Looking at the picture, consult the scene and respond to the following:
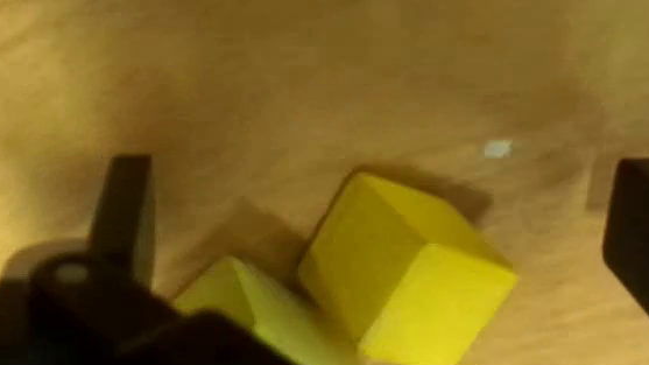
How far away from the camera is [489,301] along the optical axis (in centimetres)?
16.1

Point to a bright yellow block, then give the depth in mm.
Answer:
(408, 275), 154 mm

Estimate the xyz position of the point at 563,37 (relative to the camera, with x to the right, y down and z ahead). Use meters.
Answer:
(0.042, -0.026, 0.155)

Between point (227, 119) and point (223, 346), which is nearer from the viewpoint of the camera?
point (223, 346)

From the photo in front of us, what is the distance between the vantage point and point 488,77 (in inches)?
6.21

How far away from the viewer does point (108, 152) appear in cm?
15.5

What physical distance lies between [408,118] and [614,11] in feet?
0.131

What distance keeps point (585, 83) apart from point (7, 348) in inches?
4.35

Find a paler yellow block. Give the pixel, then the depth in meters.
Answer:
(286,327), 0.160 meters

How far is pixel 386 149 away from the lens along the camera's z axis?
0.163 m

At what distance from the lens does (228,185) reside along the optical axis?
16.3cm

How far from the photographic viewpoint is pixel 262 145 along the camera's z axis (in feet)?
0.521

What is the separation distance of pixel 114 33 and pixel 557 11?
77mm

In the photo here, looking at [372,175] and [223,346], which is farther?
[372,175]

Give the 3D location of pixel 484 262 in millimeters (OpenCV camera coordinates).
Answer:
(28, 14, 157)

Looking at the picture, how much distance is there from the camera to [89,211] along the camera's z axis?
16.2cm

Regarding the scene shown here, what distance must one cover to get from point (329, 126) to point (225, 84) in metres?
0.021

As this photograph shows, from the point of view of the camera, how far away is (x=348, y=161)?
164 millimetres
